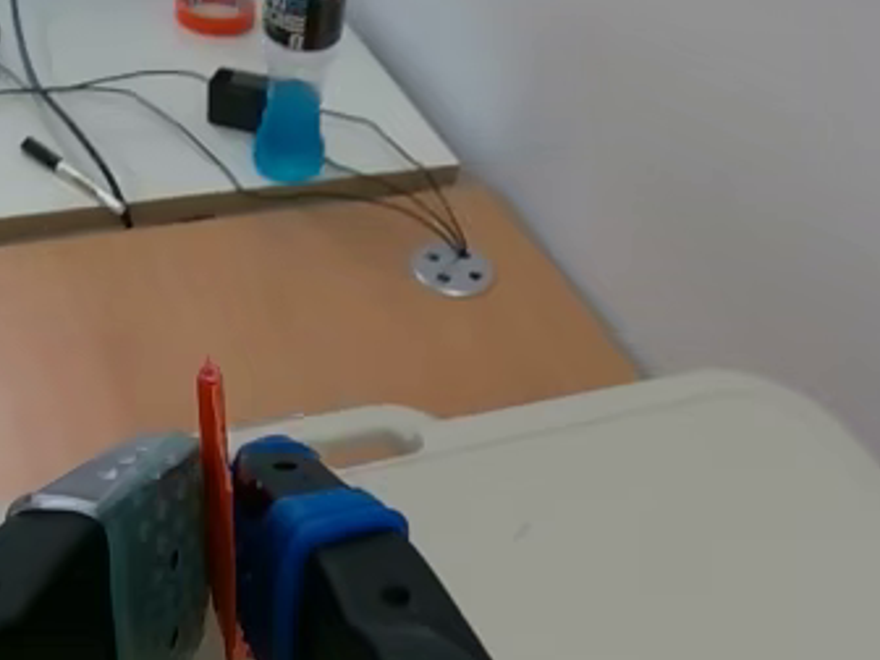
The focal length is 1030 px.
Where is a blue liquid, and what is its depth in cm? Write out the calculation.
Pixel: (289, 155)
Edges: (289, 82), (289, 182)
Apparent size = 182 - 82 = 100 px
True size ≈ 8.9 cm
Distance from the camera = focal length × true size / apparent size = 1030 × 8.9 / 100 = 91.7 cm
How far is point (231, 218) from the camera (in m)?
0.936
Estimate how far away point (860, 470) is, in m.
0.507
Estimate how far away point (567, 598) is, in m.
0.435
